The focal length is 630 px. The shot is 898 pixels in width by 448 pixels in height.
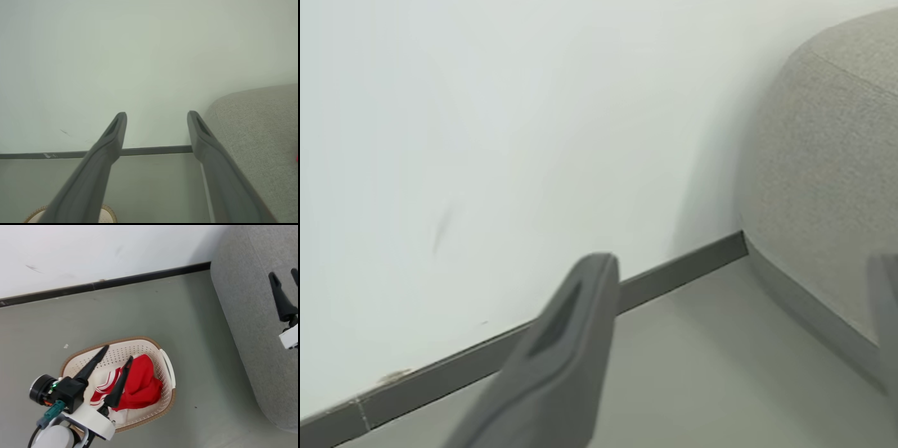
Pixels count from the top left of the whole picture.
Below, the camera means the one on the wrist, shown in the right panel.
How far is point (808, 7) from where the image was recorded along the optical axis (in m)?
0.622

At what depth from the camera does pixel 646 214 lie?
68.7 centimetres

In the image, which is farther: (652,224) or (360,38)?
(652,224)

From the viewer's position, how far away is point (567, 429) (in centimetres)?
8.5

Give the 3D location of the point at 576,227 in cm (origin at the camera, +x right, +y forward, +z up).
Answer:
(-2.0, 64.9, -0.4)

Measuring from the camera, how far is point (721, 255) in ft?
2.610

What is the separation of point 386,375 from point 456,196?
0.191 m

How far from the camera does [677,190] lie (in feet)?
2.264

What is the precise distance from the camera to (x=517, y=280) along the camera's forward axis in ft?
2.132

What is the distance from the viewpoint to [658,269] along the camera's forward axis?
751 millimetres

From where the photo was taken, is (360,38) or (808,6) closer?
(360,38)

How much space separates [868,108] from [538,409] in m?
0.479

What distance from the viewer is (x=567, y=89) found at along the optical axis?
21.56 inches

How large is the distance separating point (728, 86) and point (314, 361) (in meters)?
0.440

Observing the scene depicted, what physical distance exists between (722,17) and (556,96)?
0.572 feet

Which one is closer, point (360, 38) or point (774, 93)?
point (360, 38)

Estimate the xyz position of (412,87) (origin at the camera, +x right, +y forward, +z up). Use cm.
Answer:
(-13.0, 48.8, 9.8)

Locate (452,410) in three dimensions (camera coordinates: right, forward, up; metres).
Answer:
(-0.135, 0.664, -0.178)

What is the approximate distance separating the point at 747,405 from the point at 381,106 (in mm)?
435

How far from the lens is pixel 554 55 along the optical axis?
1.719ft

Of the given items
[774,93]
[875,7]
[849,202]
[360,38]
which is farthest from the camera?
[875,7]

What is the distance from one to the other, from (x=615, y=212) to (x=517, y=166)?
0.131m

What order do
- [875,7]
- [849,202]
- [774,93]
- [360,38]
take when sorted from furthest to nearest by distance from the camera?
[875,7] → [774,93] → [849,202] → [360,38]
